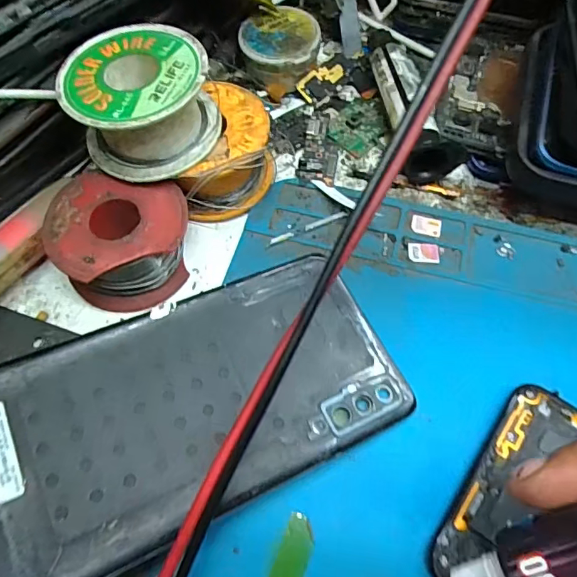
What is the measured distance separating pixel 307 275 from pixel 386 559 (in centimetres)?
10.2

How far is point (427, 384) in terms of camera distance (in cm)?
17.9

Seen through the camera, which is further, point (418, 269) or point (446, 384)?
point (418, 269)

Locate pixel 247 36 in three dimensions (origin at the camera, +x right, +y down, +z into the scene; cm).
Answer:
(-2.0, -12.1, 23.4)

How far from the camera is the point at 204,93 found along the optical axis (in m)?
0.204

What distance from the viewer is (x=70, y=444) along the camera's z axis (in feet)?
0.493

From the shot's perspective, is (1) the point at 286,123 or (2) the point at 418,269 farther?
(1) the point at 286,123

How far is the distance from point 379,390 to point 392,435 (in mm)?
16

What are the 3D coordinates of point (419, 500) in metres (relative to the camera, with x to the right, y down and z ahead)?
(0.043, 0.070, 0.162)

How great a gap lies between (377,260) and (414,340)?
0.120 feet

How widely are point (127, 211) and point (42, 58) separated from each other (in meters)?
0.074

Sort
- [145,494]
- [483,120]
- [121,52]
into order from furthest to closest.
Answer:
[483,120]
[121,52]
[145,494]

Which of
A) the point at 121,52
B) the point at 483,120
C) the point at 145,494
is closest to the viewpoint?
the point at 145,494

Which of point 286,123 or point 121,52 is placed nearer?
point 121,52

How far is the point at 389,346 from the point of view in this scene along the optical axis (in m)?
0.185

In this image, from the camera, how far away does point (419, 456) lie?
0.167 meters

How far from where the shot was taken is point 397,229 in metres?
0.209

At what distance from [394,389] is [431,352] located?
23mm

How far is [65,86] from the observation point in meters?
0.170

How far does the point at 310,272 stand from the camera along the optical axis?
195mm

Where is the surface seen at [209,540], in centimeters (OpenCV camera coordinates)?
(-2.5, 7.9, 15.3)

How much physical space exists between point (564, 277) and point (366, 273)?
81 mm

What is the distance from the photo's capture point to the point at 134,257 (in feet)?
0.573
